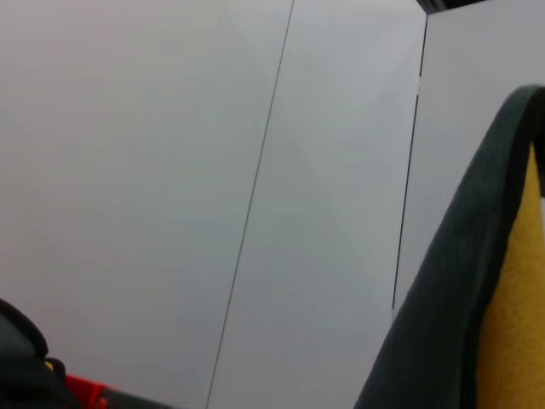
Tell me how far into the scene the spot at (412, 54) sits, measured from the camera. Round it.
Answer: Its depth is about 111 centimetres.
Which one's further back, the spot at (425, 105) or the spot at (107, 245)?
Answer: The spot at (425, 105) is more distant.
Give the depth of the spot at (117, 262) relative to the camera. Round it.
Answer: The spot at (117, 262) sits about 50 centimetres away.
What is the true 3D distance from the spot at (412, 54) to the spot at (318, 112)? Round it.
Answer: Roughly 42 centimetres in a straight line.
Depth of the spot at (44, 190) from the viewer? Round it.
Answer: It's 45 centimetres away.
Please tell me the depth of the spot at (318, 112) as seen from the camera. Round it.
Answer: Close to 81 centimetres.
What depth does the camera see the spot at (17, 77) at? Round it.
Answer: That's 45 centimetres.
